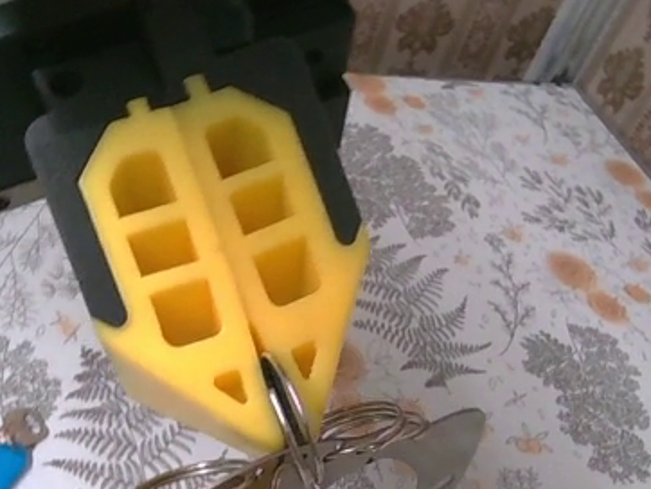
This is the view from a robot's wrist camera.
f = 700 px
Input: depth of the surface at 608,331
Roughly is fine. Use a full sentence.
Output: The surface at 608,331 lies at roughly 55 cm from the camera.
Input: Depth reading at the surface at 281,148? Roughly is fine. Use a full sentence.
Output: The distance between the lens and the surface at 281,148 is 13 cm.
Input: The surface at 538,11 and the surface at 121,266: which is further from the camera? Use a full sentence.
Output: From the camera's viewpoint, the farther of the surface at 538,11 and the surface at 121,266 is the surface at 538,11.
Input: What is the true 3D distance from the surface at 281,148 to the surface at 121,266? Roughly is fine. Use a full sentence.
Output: The straight-line distance between the surface at 281,148 and the surface at 121,266 is 4 cm.
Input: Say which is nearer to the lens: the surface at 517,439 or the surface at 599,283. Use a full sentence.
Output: The nearer to the camera, of the surface at 517,439 and the surface at 599,283, is the surface at 517,439.
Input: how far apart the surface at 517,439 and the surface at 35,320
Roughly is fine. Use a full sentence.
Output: The Euclidean distance from the surface at 517,439 to the surface at 35,320 measures 32 cm.
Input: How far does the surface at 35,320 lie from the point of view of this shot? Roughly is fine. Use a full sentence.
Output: Relative to the camera, the surface at 35,320 sits at a depth of 42 cm.
